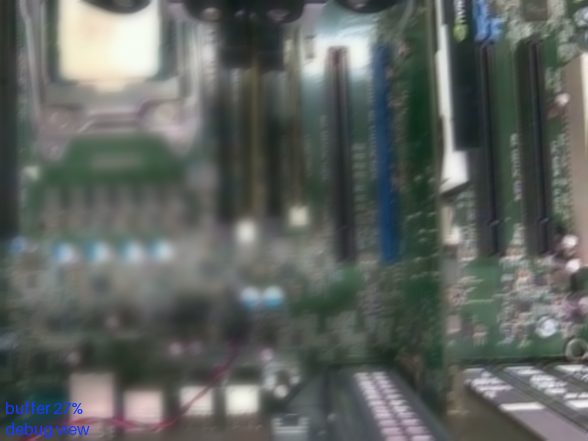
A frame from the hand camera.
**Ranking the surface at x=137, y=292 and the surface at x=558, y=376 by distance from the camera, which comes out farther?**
the surface at x=137, y=292

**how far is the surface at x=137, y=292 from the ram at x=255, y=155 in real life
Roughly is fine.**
approx. 77 mm

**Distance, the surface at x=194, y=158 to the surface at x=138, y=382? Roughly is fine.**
approx. 95 mm

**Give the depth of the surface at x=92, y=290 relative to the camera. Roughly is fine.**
approx. 210 mm

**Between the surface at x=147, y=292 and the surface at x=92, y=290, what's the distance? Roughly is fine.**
approx. 24 mm

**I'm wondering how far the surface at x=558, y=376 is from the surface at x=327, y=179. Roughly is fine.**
approx. 116 mm

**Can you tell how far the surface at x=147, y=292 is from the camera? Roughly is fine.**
approx. 210 mm

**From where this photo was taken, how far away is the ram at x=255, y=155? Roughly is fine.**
approx. 210 mm

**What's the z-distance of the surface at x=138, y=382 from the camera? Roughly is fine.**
approx. 192 mm

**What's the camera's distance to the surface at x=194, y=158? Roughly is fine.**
approx. 214 mm

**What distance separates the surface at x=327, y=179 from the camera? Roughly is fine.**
approx. 212 mm

